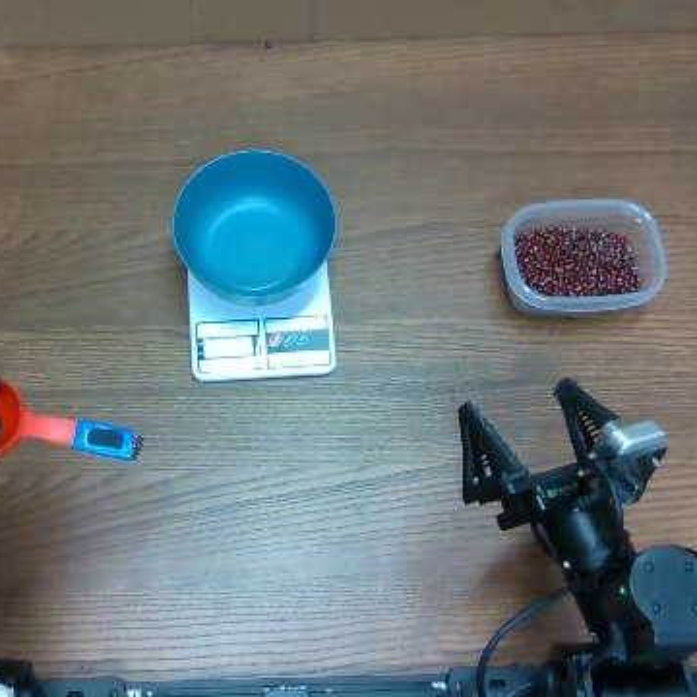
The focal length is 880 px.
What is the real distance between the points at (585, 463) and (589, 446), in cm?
1.5
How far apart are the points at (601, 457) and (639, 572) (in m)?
0.16
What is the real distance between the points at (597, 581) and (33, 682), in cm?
44.3
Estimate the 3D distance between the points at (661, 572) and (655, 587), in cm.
1.2
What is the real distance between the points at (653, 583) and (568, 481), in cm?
10.8
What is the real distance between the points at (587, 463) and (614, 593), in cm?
16.3
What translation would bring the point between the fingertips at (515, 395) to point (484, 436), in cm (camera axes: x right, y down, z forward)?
-3.9, 3.0, -4.5
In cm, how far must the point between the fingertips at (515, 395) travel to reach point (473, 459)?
6.9
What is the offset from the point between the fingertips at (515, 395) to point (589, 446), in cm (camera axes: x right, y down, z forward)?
6.7, 4.4, 1.3
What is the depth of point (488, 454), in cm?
69.0
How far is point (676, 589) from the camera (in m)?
0.59
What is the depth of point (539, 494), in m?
0.67
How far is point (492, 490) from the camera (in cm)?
68.0
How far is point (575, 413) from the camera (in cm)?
75.9
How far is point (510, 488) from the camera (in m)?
0.67
